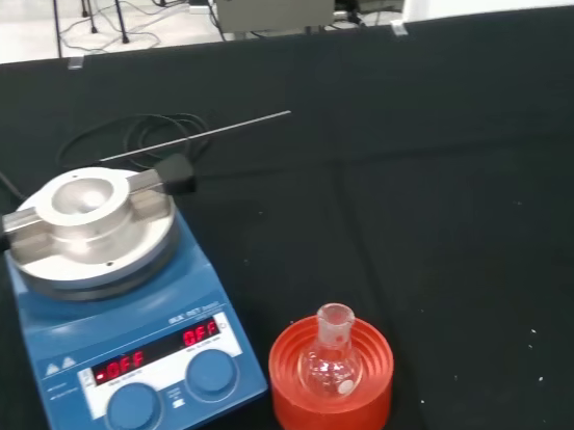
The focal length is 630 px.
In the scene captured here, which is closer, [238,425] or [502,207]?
[238,425]

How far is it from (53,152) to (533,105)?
0.609 meters

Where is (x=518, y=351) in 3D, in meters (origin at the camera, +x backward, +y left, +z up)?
(-0.539, -0.196, -0.116)

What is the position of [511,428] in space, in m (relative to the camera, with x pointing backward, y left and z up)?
(-0.487, -0.171, -0.164)

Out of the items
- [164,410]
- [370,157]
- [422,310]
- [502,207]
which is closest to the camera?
[164,410]

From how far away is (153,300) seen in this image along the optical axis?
527 mm

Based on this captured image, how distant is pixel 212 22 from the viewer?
283.4 centimetres

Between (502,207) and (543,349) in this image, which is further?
(502,207)

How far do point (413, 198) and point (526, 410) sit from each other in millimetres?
266

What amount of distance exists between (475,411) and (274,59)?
0.615m

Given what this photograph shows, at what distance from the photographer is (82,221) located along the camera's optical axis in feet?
1.676

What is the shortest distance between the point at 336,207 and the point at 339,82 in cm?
26.7

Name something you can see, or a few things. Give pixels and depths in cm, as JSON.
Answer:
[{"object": "blue stirrer hotplate", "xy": [68, 375], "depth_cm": 48.3}, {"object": "round-bottom flask", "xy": [329, 366], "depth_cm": 47.0}, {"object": "thin metal rod", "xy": [202, 135], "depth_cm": 80.4}, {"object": "red ribbed stand", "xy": [332, 422], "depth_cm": 45.3}]

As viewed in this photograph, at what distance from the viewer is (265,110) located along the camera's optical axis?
84.5 cm

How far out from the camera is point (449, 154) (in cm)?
75.3

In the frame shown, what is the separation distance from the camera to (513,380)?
1.701 feet

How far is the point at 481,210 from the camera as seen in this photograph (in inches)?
26.64

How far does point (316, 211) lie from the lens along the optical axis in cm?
68.6
